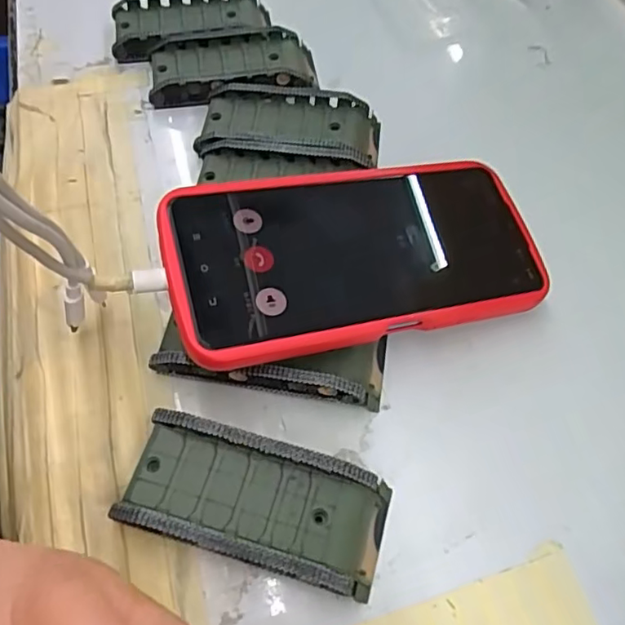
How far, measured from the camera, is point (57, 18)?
0.553m

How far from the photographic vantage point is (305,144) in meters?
0.302

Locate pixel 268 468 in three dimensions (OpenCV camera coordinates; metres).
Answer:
(-0.017, 0.060, 0.222)

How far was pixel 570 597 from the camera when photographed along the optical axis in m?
0.215

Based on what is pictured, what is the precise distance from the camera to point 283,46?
0.351 meters

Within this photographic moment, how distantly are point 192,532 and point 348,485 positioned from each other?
0.059m

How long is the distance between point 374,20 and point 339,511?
0.458 m

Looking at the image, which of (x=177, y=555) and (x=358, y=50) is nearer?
(x=177, y=555)

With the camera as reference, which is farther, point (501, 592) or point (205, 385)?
point (205, 385)

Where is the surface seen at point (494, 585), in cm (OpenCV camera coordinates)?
(6.8, 10.2, 21.6)

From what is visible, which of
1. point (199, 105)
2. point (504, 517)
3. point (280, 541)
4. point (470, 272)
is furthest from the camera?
point (199, 105)

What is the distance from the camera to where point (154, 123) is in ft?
1.096

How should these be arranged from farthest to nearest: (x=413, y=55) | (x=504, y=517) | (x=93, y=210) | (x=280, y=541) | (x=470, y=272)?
(x=413, y=55)
(x=93, y=210)
(x=470, y=272)
(x=504, y=517)
(x=280, y=541)

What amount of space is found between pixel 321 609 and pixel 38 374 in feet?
0.491

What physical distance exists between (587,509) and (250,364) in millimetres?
147

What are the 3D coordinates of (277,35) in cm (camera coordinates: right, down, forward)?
(-2.1, -16.7, 35.0)

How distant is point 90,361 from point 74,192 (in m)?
0.098

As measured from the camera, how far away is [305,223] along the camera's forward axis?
0.834 ft

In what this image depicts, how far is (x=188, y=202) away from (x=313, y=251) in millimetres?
57

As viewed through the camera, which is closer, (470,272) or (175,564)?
(175,564)

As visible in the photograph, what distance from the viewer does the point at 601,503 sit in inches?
9.25

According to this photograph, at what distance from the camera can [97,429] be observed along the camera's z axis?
0.763ft

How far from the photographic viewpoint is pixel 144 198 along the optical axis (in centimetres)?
30.4
